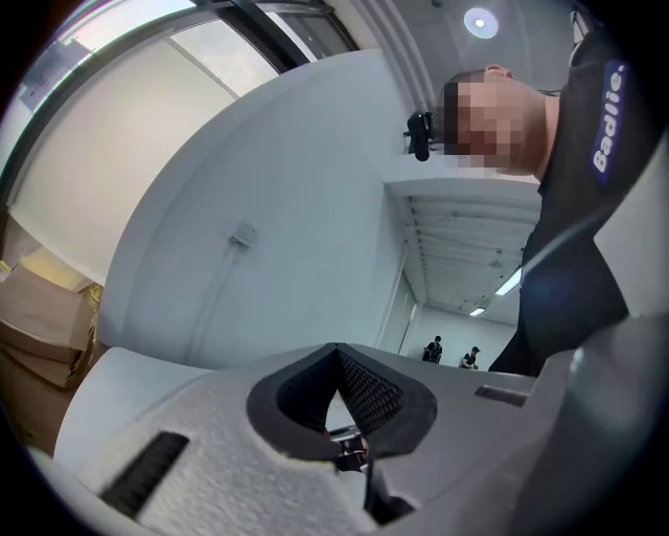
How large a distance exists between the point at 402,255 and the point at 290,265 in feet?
5.794

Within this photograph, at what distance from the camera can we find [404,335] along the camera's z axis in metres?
3.944

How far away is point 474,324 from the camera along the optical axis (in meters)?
3.612

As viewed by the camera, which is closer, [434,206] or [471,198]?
[471,198]

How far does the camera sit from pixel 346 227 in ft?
3.350

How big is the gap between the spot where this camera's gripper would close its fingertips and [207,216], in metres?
0.581

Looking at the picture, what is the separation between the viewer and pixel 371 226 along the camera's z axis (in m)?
1.289

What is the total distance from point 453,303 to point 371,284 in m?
3.729

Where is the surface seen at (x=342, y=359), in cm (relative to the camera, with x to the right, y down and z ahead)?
(0.5, 6.2, 9.7)

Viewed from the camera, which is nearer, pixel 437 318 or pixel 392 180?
pixel 392 180

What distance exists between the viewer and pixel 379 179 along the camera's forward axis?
4.303 feet

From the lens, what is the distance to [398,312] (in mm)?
3050

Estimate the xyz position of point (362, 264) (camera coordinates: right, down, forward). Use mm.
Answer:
(213, -22, 1248)

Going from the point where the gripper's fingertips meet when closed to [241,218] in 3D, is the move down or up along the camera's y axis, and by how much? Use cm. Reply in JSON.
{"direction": "up", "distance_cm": 23.5}

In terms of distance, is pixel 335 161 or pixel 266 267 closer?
pixel 266 267

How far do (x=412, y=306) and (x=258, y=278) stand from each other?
4.346 meters

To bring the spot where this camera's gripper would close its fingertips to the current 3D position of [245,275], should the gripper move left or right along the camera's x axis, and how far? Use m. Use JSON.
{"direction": "left", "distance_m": 0.360}

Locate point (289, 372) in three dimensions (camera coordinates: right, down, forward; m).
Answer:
(-0.024, 0.054, 0.071)

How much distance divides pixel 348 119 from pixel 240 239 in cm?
109.1

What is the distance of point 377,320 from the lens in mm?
1724

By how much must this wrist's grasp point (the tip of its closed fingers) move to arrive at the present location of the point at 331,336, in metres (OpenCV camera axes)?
(-0.034, 0.438, 0.950)

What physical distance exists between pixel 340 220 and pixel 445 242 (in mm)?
1940

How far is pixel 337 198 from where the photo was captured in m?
0.910

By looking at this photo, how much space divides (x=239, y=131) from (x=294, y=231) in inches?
18.82

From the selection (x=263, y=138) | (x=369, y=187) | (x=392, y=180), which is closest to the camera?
(x=263, y=138)

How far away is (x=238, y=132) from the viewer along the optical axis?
426 mm

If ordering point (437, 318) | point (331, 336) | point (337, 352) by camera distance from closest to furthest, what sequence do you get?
point (337, 352) < point (331, 336) < point (437, 318)
